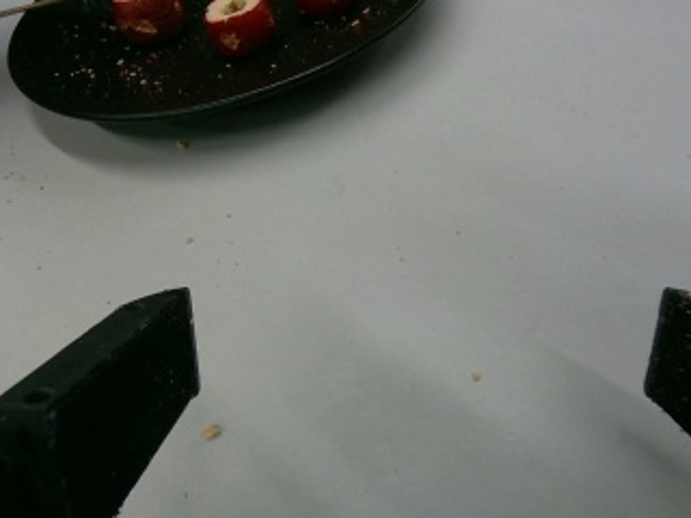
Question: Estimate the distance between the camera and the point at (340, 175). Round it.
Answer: ~17 cm.

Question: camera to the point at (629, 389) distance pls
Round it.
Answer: ~11 cm.

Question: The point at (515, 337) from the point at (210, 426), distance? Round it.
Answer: ~8 cm.

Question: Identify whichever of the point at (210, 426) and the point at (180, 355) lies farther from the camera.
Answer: The point at (210, 426).

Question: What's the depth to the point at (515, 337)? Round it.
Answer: ~12 cm.

